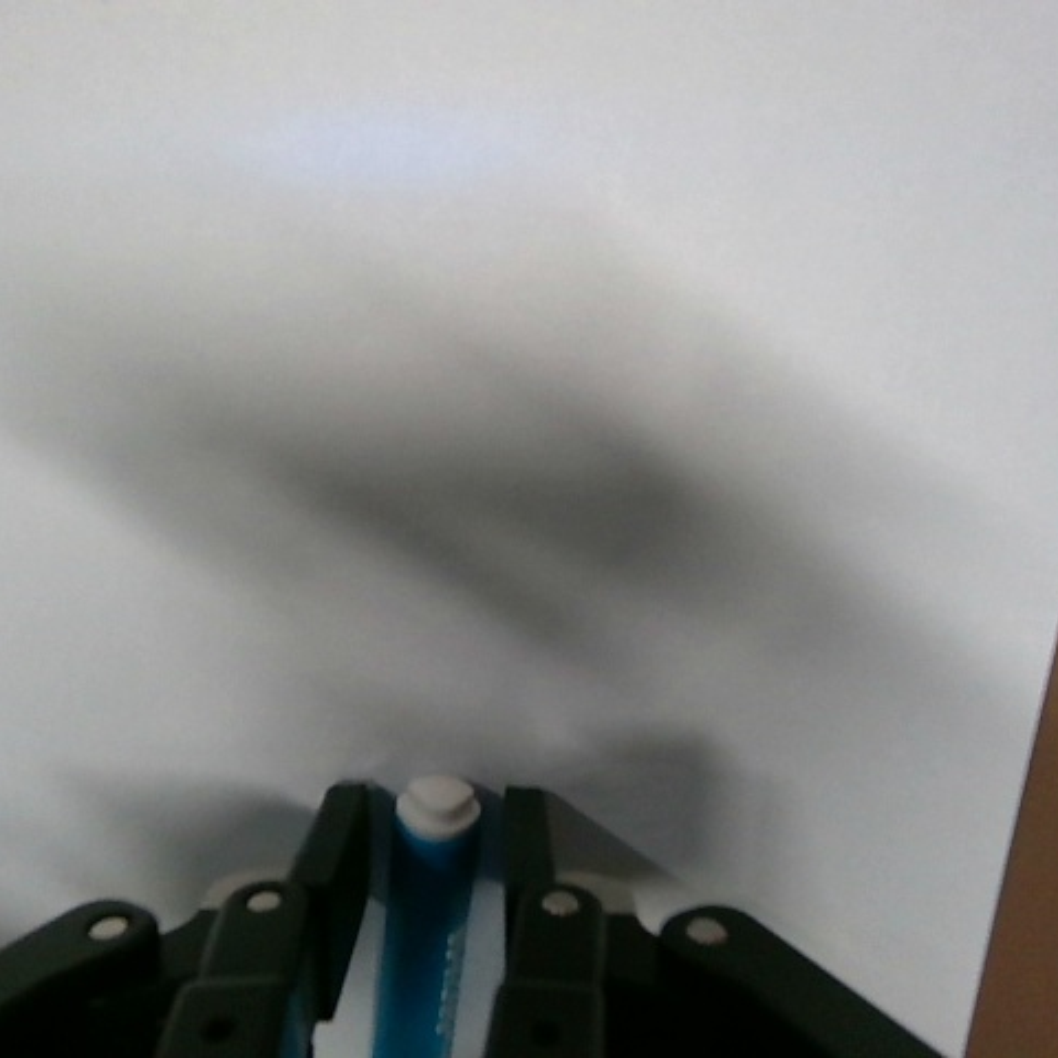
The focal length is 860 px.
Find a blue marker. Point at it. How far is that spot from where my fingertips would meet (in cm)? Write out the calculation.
Where the fingertips would meet: pixel (440, 843), depth ~ 16.4 cm
Blue marker: pixel (435, 814), depth ~ 15.1 cm
Ahead = object depth - fingertip depth = 15.1 - 16.4 = -1.3 cm
Right of the fingertips ~ 0.0 cm
Down from the fingertips ~ -1.0 cm
Distance = sqrt(ahead**2 + right**2 + down**2) = sqrt((-1.3)**2 + 0.0**2 + (-1.0)**2) = 1.6 cm
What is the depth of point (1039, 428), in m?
0.139
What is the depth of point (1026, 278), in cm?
13.4
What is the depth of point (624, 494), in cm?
14.5
